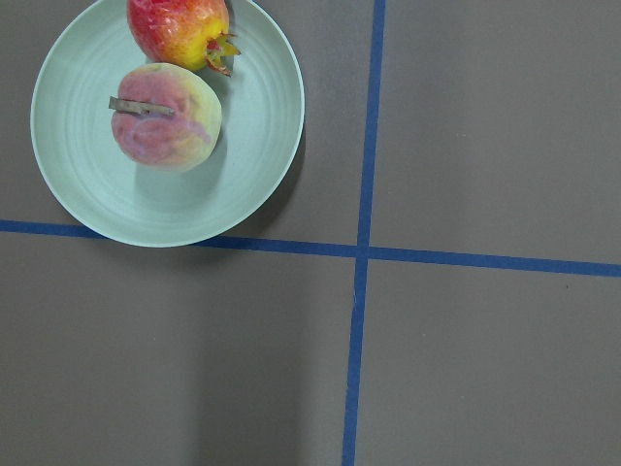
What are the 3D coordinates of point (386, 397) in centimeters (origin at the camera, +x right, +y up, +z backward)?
(6.2, -13.6, -36.8)

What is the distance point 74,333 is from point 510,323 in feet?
1.21

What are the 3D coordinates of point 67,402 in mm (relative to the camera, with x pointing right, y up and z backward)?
(-206, -145, -378)

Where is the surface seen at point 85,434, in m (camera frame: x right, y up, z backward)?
(-0.189, -0.171, -0.375)

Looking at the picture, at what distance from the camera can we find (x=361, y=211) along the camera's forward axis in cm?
38.4

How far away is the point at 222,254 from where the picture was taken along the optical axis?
1.263 ft

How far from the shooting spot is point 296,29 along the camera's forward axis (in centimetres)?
40.2

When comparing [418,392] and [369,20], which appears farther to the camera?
[369,20]

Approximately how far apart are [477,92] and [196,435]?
0.38 meters

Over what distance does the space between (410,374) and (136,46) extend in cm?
36.8

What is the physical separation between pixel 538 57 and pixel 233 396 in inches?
15.41

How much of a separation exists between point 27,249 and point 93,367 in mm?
119

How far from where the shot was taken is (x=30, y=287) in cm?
39.0

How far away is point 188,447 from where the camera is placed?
1.215 ft

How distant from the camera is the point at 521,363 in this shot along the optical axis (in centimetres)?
36.6

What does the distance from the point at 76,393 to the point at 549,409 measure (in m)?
0.39

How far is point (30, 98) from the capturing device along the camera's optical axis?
407 millimetres

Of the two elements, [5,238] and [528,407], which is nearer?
[528,407]

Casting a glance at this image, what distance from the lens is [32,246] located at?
0.39m

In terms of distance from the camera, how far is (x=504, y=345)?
36.8cm

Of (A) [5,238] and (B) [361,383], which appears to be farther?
(A) [5,238]
